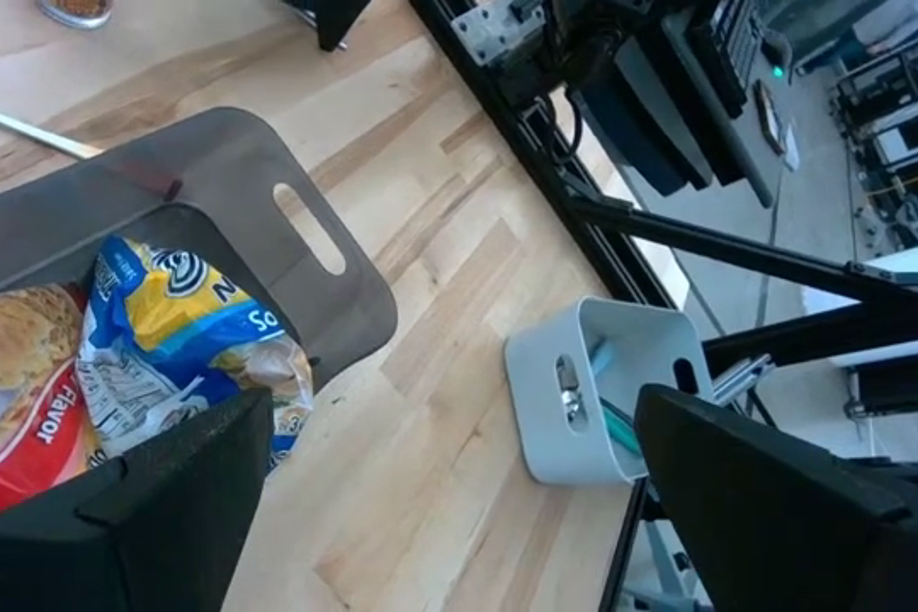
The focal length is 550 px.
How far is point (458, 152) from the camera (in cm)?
50.2
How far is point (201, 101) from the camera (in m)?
0.346
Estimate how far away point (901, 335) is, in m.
0.480
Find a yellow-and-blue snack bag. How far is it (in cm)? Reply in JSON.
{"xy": [184, 342], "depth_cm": 18.9}
